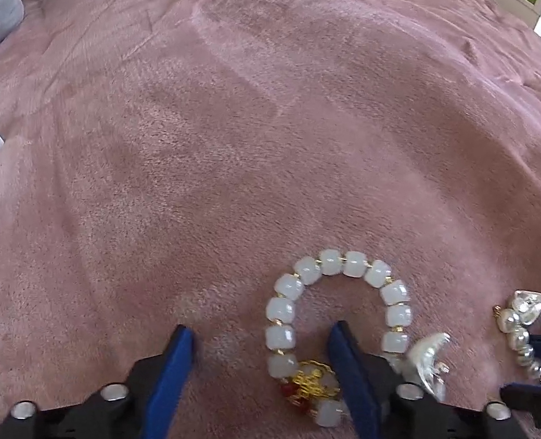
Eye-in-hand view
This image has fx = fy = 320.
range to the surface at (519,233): 13.2 centimeters
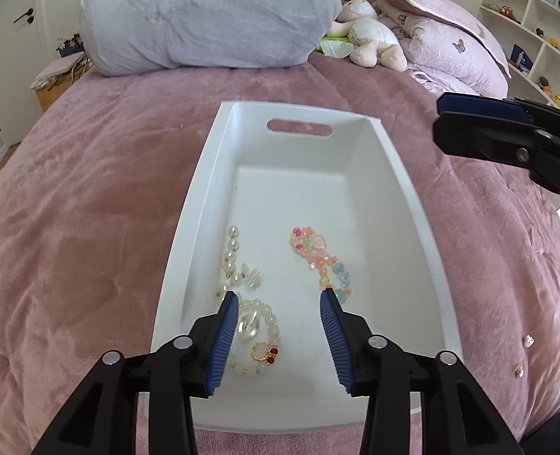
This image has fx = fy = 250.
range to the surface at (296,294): 22.9 centimeters
